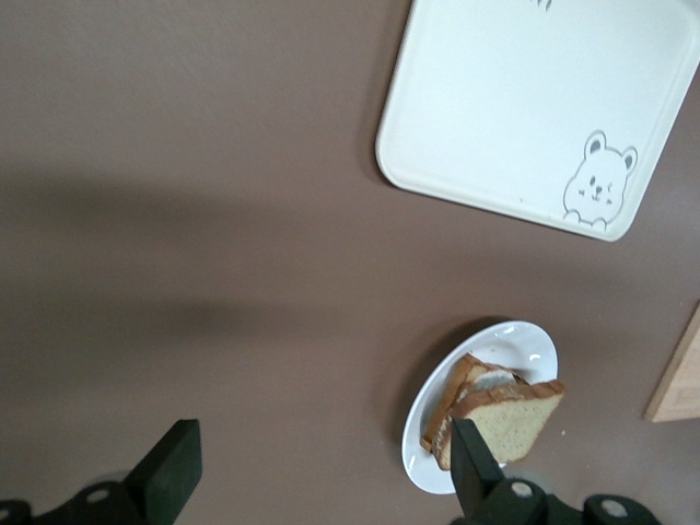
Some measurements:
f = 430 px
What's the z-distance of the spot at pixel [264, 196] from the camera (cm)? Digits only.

30.8

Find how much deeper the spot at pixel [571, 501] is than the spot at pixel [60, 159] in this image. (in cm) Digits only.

49.6

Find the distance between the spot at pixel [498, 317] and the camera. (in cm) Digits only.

47.8

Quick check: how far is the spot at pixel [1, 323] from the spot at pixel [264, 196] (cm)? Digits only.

18.1

